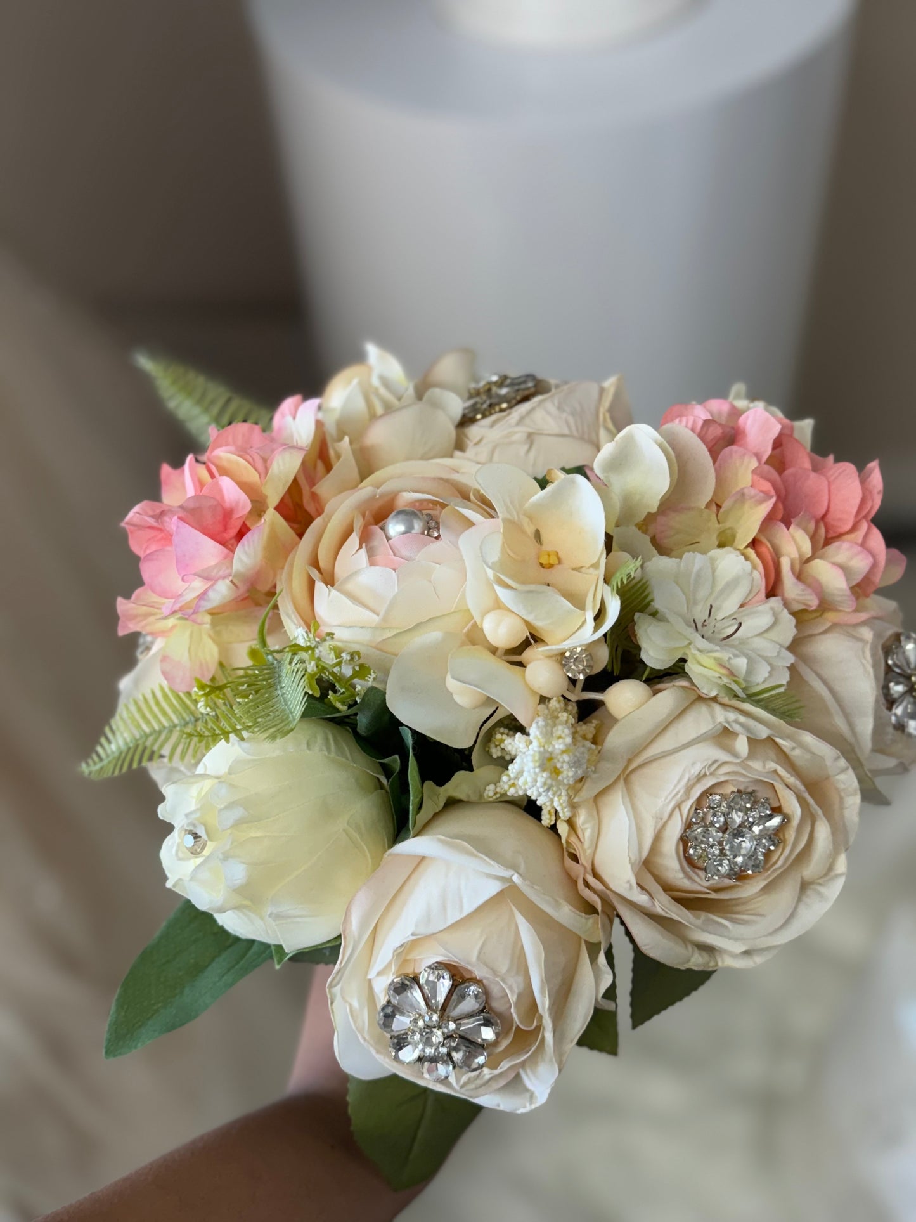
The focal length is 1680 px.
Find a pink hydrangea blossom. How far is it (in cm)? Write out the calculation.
Location: (227, 535)
Edges: (161, 672), (316, 401)
Apparent span = √((316 − 161)² + (672 − 401)²) = 312 px
Actual span ≈ 10.0 cm
Distance from the camera = focal length × actual span / apparent span = 1680 × 10.0 / 312 = 53.8 cm
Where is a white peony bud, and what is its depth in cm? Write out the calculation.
Location: (279, 834)
Edges: (174, 890), (381, 772)
Apparent span = √((381 − 174)² + (890 − 772)²) = 238 px
Actual span ≈ 7.1 cm
Distance from the camera = focal length × actual span / apparent span = 1680 × 7.1 / 238 = 50.1 cm
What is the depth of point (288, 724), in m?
0.506
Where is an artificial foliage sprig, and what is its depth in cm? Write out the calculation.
Location: (231, 706)
Edges: (82, 765), (361, 663)
Apparent span = √((361 − 82)² + (765 − 663)²) = 297 px
Actual span ≈ 9.2 cm
Distance from the camera = focal length × actual span / apparent span = 1680 × 9.2 / 297 = 52.0 cm
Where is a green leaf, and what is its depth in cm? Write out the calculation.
Location: (179, 978)
Edges: (105, 1041), (231, 934)
Apparent span = √((231 − 105)² + (1041 − 934)²) = 165 px
Actual span ≈ 5.4 cm
Distance from the camera = focal length × actual span / apparent span = 1680 × 5.4 / 165 = 55.0 cm
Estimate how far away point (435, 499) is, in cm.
52.8
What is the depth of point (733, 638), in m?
0.506
